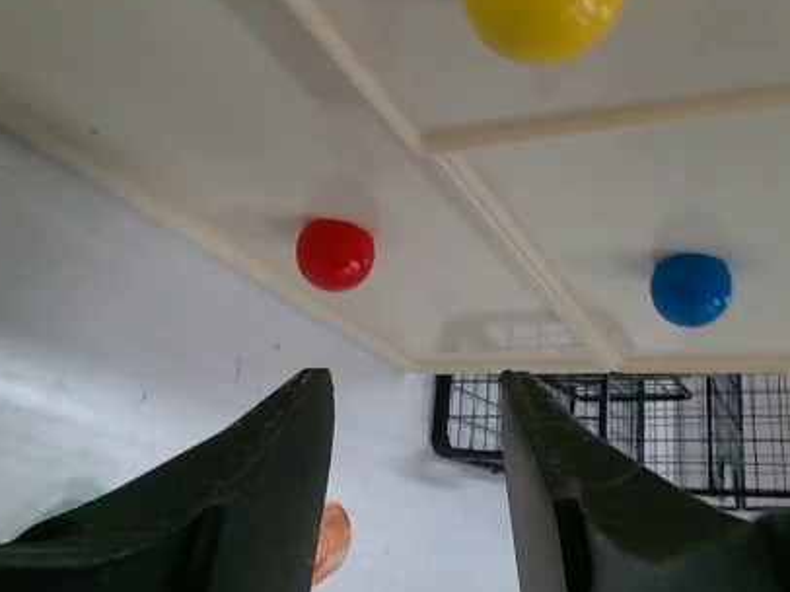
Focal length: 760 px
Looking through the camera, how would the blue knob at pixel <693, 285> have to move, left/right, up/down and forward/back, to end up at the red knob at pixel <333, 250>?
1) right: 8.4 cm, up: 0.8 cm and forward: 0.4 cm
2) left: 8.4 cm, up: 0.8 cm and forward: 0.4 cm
2
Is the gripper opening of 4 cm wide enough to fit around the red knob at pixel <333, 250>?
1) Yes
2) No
1
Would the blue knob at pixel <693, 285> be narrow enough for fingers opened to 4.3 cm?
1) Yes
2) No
1
